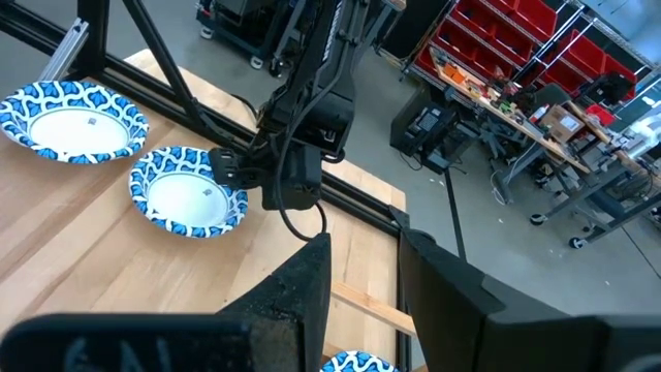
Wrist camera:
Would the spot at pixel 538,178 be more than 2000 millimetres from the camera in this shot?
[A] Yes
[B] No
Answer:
[A]
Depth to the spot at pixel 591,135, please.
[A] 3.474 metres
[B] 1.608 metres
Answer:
[A]
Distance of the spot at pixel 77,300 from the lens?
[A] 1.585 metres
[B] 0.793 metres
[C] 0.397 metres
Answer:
[C]
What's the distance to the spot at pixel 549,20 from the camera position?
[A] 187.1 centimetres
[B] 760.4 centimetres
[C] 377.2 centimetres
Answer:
[C]
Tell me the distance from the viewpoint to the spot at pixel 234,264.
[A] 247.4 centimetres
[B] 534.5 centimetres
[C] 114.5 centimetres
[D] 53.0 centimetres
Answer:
[D]
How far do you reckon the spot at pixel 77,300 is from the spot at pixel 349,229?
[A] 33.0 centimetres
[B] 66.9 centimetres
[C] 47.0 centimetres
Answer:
[C]
